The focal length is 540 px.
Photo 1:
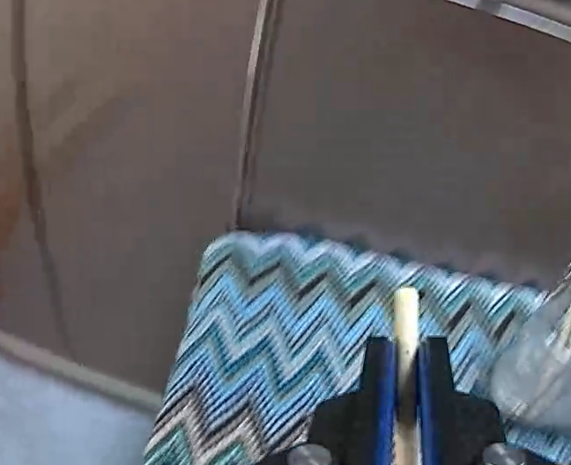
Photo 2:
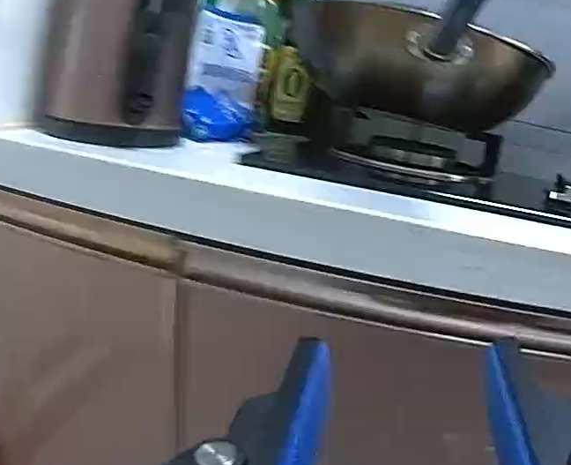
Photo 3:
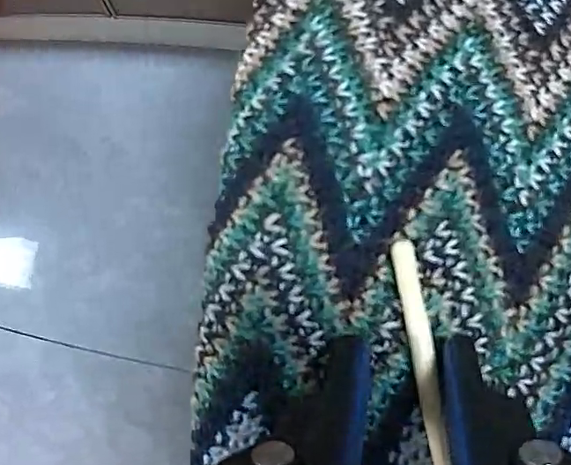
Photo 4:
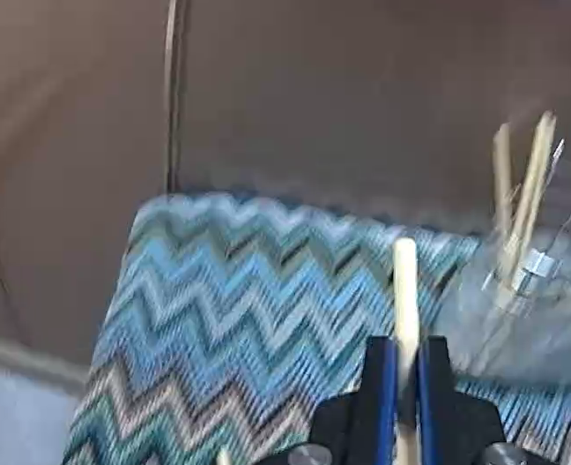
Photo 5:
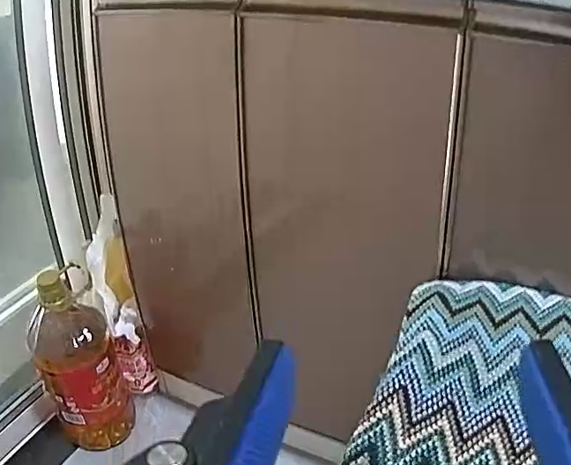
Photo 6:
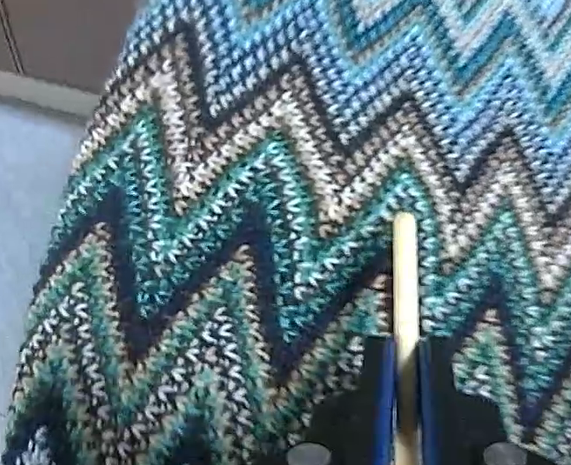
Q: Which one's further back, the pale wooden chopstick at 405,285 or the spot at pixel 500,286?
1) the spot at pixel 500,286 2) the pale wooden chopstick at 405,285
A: 1)
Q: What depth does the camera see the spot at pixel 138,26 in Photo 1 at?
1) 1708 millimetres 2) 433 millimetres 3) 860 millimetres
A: 2)
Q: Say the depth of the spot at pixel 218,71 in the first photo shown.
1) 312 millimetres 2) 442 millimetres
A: 2)
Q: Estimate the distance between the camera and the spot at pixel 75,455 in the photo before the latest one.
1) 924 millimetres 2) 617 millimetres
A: 1)
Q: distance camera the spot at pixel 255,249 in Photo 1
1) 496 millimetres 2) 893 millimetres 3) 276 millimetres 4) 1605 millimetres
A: 1)
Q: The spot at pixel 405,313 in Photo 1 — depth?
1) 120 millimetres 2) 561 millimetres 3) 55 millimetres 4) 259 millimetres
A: 1)
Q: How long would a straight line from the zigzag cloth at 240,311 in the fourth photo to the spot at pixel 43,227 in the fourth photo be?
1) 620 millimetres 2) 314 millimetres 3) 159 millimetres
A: 2)
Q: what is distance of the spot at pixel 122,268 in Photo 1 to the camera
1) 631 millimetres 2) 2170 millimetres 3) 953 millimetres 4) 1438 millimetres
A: 1)
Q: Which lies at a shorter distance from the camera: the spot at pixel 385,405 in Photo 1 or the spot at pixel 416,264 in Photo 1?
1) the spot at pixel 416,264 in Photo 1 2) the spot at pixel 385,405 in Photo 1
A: 2)
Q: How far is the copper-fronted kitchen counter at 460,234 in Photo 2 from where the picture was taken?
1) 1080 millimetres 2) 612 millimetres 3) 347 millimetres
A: 3)
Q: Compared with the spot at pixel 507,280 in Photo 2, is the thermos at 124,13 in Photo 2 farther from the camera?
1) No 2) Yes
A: 2)
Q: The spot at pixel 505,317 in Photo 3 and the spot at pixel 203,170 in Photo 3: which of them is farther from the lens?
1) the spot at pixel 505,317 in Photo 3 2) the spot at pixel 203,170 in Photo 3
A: 2)
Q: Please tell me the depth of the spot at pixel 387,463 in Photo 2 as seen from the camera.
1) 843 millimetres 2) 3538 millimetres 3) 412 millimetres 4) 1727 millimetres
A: 3)
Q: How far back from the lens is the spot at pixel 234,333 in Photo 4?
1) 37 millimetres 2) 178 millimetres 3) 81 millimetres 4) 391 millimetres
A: 4)
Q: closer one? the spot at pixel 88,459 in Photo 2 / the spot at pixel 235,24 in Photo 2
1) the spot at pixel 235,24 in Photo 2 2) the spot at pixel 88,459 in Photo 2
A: 2)
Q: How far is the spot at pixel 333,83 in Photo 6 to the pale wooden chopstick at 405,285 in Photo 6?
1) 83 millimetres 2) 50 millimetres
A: 1)
